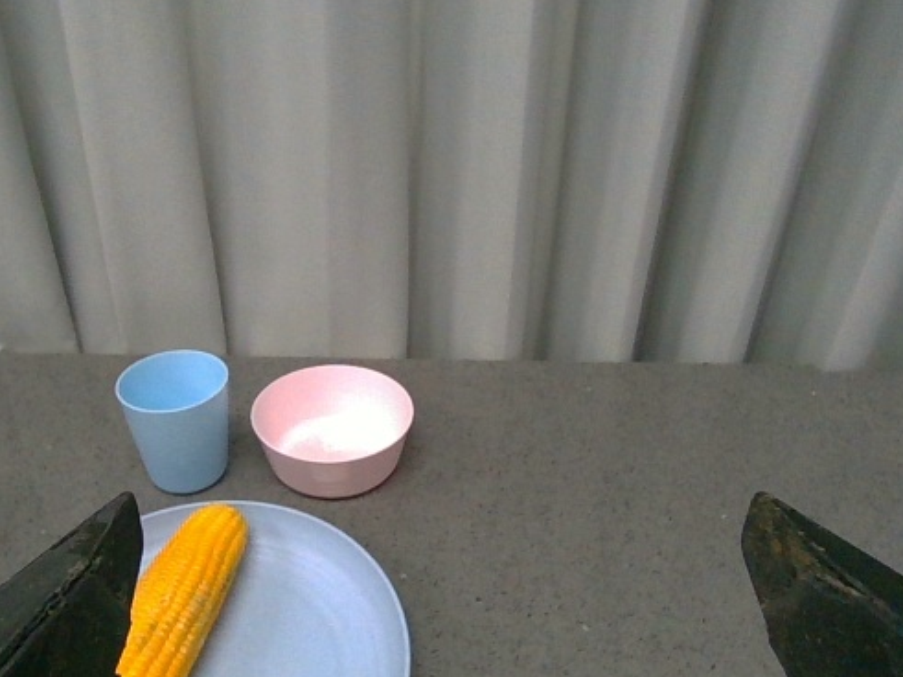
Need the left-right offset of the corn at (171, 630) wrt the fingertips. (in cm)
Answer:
The side-to-side move that centers the gripper on the corn at (171, 630) is 11.0 centimeters to the left.
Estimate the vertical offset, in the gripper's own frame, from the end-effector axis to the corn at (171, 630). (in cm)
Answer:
The TCP, moving up or down in the tool frame to center on the corn at (171, 630), needs to go 24.4 centimeters down.
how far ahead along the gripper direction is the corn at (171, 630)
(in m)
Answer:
Moving straight along its axis, the tool tip reaches the level of the corn at (171, 630) after 0.176 meters.
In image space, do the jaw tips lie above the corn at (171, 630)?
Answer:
Yes.
